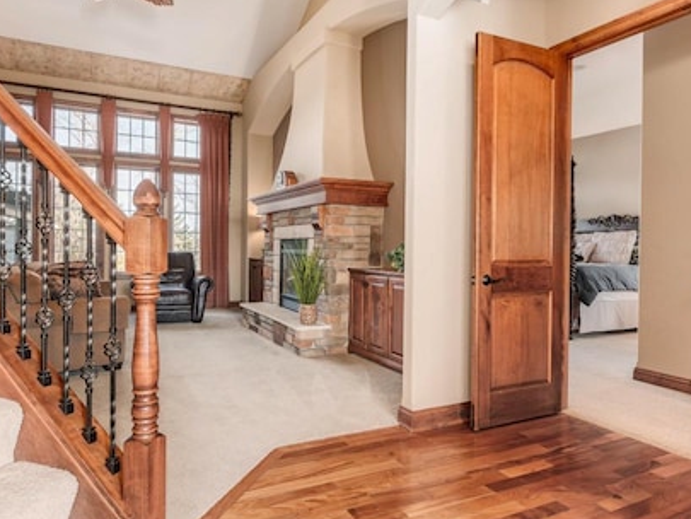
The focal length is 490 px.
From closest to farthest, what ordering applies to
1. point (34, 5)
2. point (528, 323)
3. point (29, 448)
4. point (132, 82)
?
1. point (29, 448)
2. point (528, 323)
3. point (34, 5)
4. point (132, 82)

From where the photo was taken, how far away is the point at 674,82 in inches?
152

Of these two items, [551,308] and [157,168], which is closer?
[551,308]

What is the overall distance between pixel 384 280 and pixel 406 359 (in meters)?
1.56

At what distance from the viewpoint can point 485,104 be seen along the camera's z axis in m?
2.86

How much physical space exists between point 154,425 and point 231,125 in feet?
23.7

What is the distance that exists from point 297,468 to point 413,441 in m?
0.72

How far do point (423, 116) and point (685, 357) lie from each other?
273 centimetres

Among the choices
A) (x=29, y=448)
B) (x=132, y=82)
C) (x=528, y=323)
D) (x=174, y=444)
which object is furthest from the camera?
(x=132, y=82)

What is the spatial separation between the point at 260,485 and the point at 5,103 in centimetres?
186

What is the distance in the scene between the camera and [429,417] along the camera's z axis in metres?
2.97

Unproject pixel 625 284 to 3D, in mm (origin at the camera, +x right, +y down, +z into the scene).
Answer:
(3458, 303, 6245)

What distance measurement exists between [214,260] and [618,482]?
6.57 m

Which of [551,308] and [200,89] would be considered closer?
[551,308]

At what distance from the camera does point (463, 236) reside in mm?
3119

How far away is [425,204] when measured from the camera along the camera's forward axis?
9.77 feet

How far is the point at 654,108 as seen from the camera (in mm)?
4009

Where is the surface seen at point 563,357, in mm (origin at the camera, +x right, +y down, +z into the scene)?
(1417, 639, 3276)

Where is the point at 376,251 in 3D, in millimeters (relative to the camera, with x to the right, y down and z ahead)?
(326, -88, 5438)

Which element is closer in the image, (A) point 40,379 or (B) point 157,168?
(A) point 40,379

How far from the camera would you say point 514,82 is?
2985 millimetres

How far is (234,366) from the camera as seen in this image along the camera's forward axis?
433cm

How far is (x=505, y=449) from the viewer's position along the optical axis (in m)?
2.71
